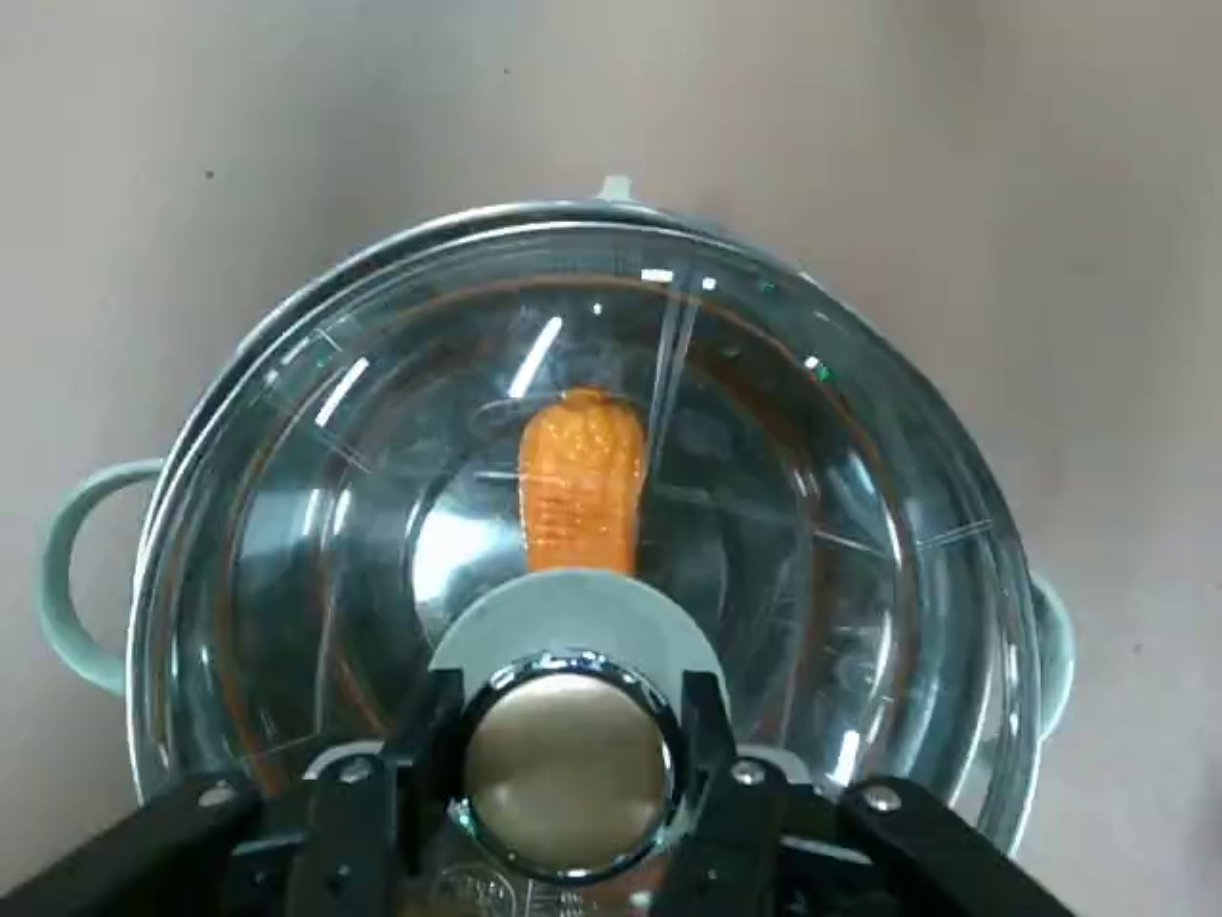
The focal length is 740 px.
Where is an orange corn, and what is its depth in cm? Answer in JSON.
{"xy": [581, 488], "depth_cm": 24.0}
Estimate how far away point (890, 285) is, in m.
0.344
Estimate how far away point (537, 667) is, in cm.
12.9
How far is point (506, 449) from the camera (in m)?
0.241
